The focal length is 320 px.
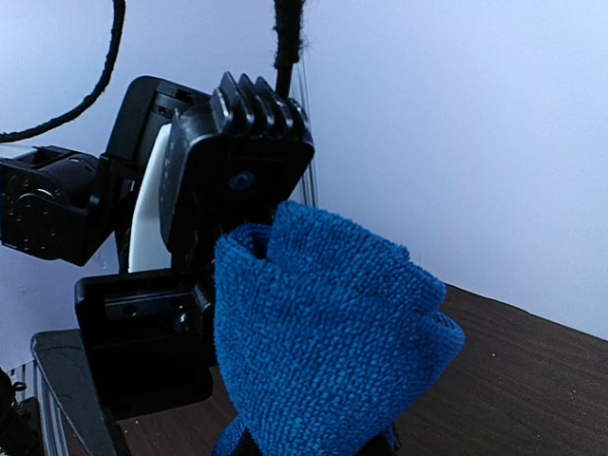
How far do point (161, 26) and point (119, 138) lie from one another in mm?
488

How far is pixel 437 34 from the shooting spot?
1.474ft

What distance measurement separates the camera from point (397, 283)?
2.43 inches

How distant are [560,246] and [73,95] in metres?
0.842

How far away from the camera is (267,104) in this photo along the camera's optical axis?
79mm

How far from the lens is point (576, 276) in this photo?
393mm

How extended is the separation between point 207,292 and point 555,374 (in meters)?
0.493

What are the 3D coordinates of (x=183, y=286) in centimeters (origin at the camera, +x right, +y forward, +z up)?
(-5.0, 12.2, -2.4)

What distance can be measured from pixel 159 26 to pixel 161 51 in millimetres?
53

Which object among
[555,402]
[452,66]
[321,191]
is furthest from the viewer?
[321,191]

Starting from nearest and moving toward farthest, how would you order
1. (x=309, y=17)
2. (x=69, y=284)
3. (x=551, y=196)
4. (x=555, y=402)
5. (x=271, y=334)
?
(x=271, y=334), (x=555, y=402), (x=551, y=196), (x=69, y=284), (x=309, y=17)

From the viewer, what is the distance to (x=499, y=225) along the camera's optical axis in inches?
19.09

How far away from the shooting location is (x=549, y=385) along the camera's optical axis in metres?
0.327

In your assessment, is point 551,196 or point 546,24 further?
point 551,196

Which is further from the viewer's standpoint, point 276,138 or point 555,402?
point 555,402

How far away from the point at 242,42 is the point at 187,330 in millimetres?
659

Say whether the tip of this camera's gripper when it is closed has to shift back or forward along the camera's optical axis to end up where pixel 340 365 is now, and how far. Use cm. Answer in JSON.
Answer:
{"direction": "back", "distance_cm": 3.4}

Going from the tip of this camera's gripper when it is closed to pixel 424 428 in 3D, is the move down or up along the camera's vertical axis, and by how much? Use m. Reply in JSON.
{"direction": "down", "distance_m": 0.193}

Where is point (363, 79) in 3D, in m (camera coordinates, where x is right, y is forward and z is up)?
(0.110, 0.595, 0.294)

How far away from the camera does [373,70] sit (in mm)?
570

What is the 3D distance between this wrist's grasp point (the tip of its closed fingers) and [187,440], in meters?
0.365

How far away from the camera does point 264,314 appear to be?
6.5 centimetres

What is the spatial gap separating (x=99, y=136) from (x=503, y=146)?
67.9 cm

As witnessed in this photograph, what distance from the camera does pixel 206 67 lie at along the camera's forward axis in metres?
0.571

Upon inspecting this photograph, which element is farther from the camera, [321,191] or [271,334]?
[321,191]

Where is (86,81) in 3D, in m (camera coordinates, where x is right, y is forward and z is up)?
(-0.381, 0.424, 0.249)

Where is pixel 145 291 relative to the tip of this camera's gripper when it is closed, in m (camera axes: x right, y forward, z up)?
(-0.065, 0.021, 0.029)
